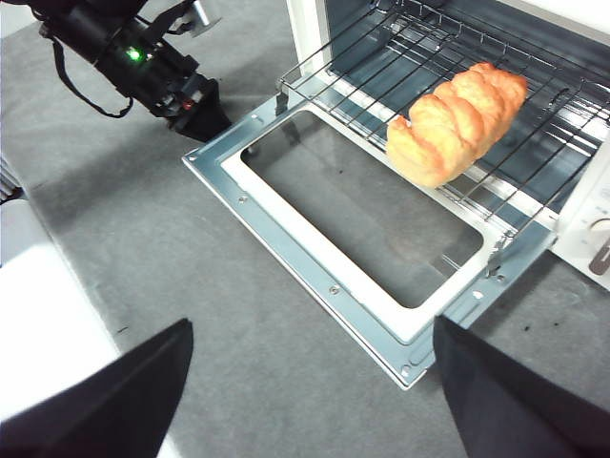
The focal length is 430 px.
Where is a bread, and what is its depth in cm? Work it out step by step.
Pixel: (458, 119)
Edge pixels: (434, 91), (484, 153)
Size in pixels = √((484 - 434)² + (153 - 91)²) = 80 px
Actual size ≈ 5.7 cm
Depth = focal length · actual size / size in pixels = 430 · 5.7 / 80 = 30.6 cm
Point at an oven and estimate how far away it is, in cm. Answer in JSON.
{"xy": [393, 253], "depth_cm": 38.3}
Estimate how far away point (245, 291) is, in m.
0.384
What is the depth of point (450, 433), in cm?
30.2
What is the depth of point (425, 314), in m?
0.312
